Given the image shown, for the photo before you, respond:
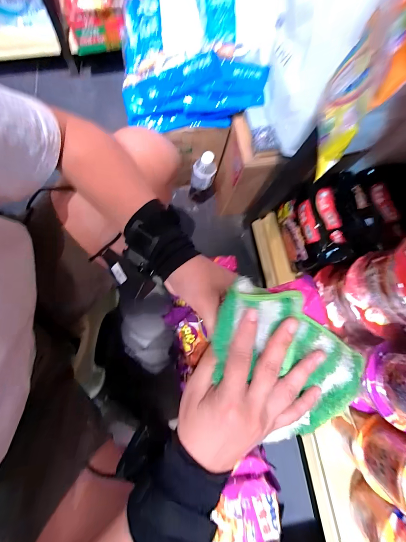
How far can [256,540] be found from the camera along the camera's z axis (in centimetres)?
65.3

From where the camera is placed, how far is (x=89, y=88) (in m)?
0.896

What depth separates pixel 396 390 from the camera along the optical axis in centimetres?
42.7

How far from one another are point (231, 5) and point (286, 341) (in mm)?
614

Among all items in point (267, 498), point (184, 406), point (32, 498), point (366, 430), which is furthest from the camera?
point (267, 498)

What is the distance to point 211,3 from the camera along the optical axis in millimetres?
445

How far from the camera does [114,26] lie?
0.648 m

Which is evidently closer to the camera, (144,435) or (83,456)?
(144,435)

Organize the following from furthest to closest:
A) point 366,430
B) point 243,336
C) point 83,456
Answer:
point 366,430 > point 83,456 > point 243,336

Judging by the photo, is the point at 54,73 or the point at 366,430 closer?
the point at 366,430

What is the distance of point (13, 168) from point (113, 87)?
3.156 feet

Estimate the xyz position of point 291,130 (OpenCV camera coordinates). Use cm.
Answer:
(15.6, -26.5, 45.6)

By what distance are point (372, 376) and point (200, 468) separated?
0.355 m

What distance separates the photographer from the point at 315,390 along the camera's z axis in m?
0.278

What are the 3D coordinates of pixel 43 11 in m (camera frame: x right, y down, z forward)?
(-0.553, -0.907, 0.680)

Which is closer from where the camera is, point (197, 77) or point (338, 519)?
point (197, 77)

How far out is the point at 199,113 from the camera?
530 millimetres

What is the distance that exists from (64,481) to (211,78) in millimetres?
704

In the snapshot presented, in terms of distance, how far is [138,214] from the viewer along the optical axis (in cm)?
26.7

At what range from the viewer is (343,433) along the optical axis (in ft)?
2.021

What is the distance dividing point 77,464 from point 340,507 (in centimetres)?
64.5

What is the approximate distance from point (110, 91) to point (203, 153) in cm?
65.6

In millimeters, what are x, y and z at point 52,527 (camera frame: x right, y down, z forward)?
(-169, 271, 295)
